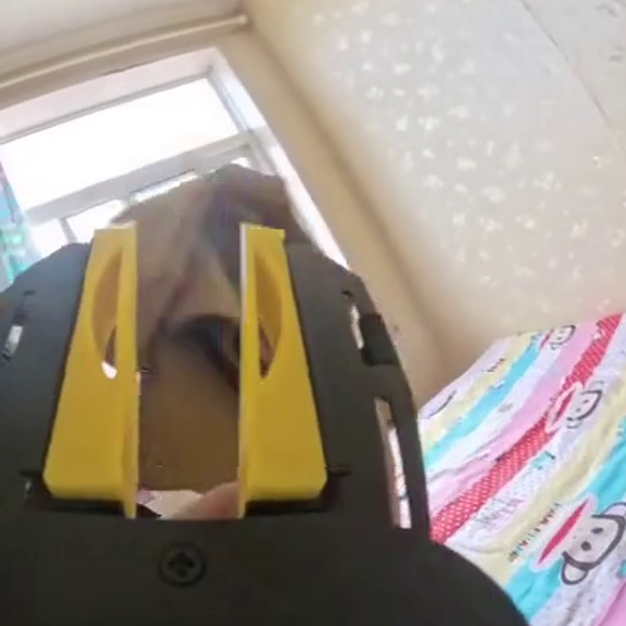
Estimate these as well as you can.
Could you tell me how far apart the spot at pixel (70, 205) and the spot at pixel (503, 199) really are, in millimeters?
I'd say 2275 millimeters.
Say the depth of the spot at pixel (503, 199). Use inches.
I'd say 71.2 inches.
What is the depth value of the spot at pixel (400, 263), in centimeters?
About 262.9 centimeters.
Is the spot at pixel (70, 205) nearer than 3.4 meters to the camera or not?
yes
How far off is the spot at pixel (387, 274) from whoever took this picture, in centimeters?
It's 258.4 centimeters away.
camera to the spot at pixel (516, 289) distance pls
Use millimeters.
It's about 1997 millimeters away.
